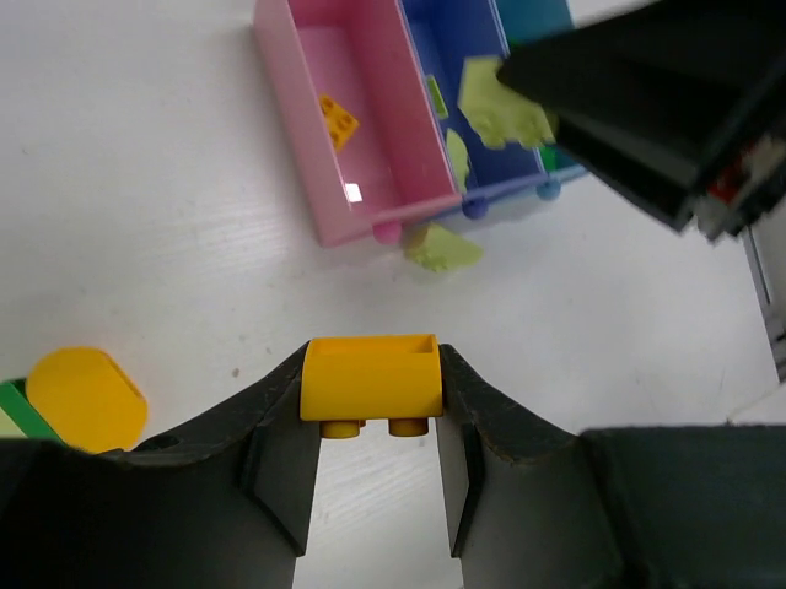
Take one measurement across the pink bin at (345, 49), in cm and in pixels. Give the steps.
True span ≈ 9.4 cm
Edges: (289, 132), (424, 91)
Apparent span = √((424 − 289)² + (132 − 91)²) = 141 px
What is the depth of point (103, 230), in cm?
28.4
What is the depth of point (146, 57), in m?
0.302
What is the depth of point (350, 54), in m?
0.357
